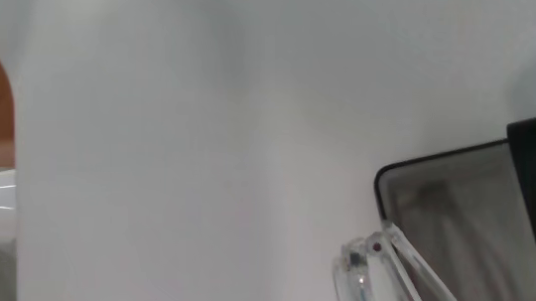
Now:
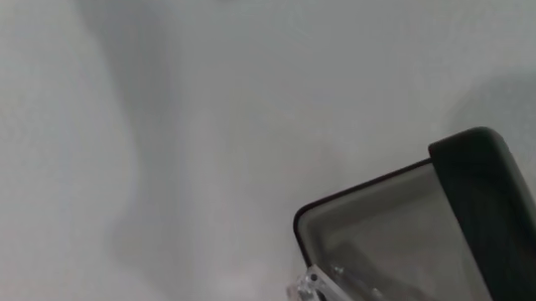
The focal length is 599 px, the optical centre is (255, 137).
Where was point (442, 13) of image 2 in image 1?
[496, 11]
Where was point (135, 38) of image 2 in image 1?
[212, 41]
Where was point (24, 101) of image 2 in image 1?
[117, 100]
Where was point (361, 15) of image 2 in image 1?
[419, 14]
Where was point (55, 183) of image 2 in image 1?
[146, 171]
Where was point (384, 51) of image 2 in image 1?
[441, 47]
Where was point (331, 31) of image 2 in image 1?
[390, 30]
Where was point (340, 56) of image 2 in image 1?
[400, 53]
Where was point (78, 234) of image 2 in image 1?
[168, 216]
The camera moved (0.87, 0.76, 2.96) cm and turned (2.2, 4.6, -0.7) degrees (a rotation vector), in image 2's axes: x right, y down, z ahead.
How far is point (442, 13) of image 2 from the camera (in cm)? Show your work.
Match in image 1: (496, 11)
Lens distortion: small
With the camera's turn undone = (496, 11) rotated by (-2.2, -4.6, 0.7) degrees = (442, 41)
Shift in y = 41 - 13 = 28 px
Pixels from centre = 41 - 137 = -96 px
Depth = (focal length × move down - pixels from centre × move ahead) / shift = (599 × 0.76 - (-96) × 2.96) / 28 = (455.24 - (-284.16)) / 28 = 739.4 / 28 = 26.4 cm
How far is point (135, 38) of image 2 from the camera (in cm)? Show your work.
Match in image 1: (212, 41)
Lens distortion: small
With the camera's turn undone = (212, 41) rotated by (-2.2, -4.6, 0.7) degrees = (165, 63)
Shift in x = 165 - 135 = 30 px
Pixels from centre = 165 - 255 = -90 px
Depth = (focal length × move right - pixels from centre × move ahead) / shift = (599 × 0.87 - (-90) × 2.96) / 30 = (521.13 - (-266.4)) / 30 = 787.53 / 30 = 26.3 cm
